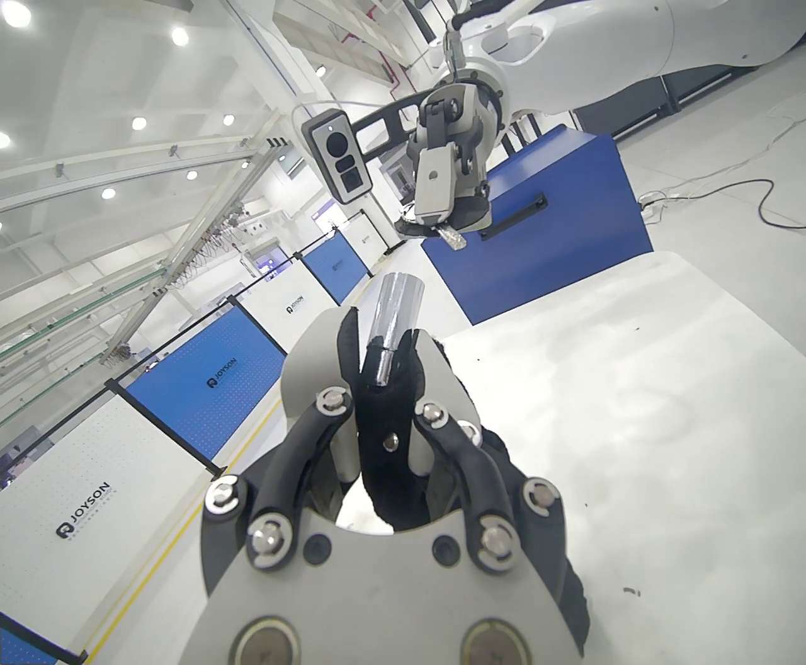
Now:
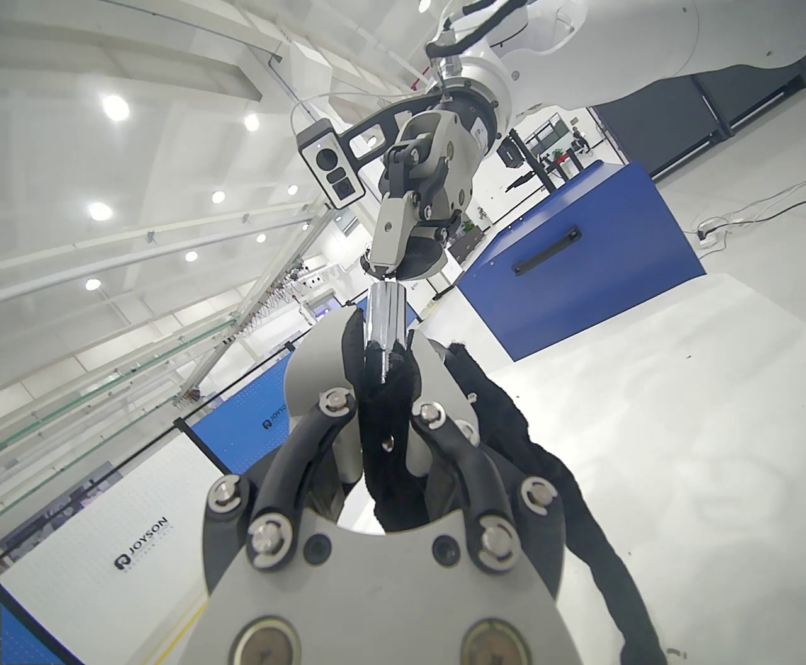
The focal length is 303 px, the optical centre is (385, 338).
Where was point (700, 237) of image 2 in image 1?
[640, 209]
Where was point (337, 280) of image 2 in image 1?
[282, 228]
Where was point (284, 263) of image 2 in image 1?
[222, 206]
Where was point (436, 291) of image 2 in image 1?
[387, 245]
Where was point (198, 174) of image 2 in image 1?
[114, 94]
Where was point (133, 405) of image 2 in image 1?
[53, 364]
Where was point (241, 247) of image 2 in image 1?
[168, 185]
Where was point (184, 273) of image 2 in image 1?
[101, 214]
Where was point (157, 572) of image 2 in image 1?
[103, 537]
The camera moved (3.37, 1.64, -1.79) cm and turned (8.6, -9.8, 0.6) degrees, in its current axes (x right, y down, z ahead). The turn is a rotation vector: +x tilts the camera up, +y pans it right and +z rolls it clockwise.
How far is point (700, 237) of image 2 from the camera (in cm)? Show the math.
Match in image 1: (640, 209)
Lens distortion: too large to triangulate
Depth: about 169.0 cm
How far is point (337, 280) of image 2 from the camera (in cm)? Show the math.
Match in image 1: (282, 228)
Lens distortion: small
Corrected for the turn = (282, 228) rotated by (-8.6, 9.8, -0.6) degrees = (339, 281)
Parallax in x = 339 - 337 = 2 px, too small to triangulate
Depth: about 697.1 cm
